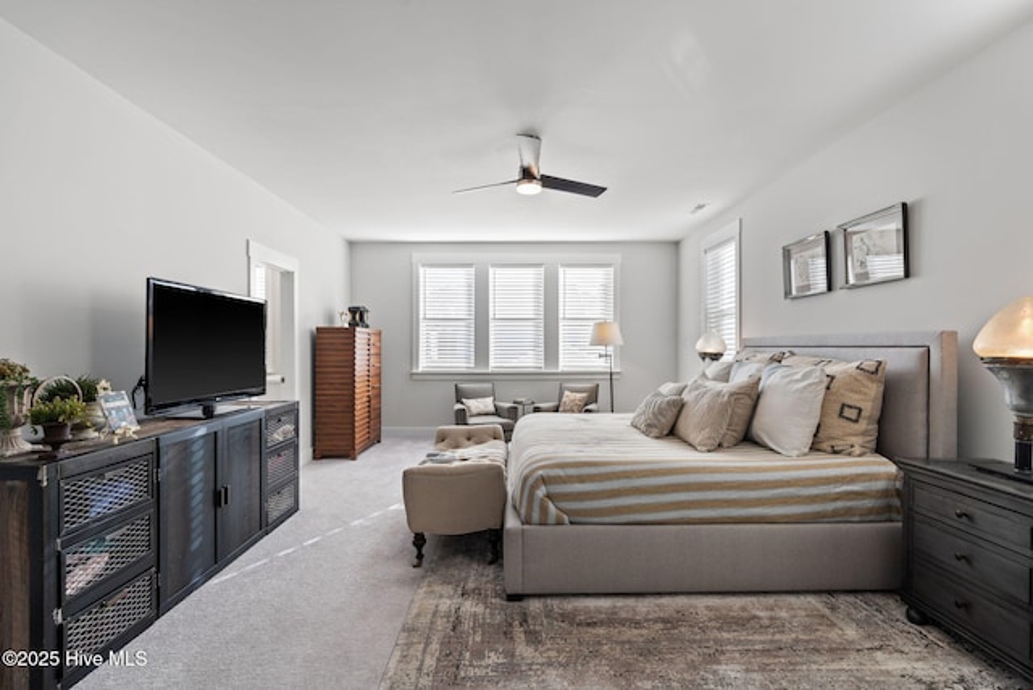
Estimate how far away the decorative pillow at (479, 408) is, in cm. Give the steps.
Edges: (464, 408), (495, 405)
True size ≈ 37.1 cm
Size in the image = √((495 - 464)² + (408 - 405)²) = 31 px
Focal length ≈ 520 px
Depth = focal length · true size / size in the image = 520 · 37.1 / 31 = 622.3 cm
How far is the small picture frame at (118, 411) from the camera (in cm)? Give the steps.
Edges: (106, 391), (120, 432)
True size ≈ 19.1 cm
Size in the image = √((120 - 106)² + (432 - 391)²) = 43 px
Depth = focal length · true size / size in the image = 520 · 19.1 / 43 = 231.0 cm
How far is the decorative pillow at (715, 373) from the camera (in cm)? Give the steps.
Edges: (700, 376), (734, 362)
True size ≈ 29.6 cm
Size in the image = √((734 - 700)² + (376 - 362)²) = 37 px
Depth = focal length · true size / size in the image = 520 · 29.6 / 37 = 416.0 cm
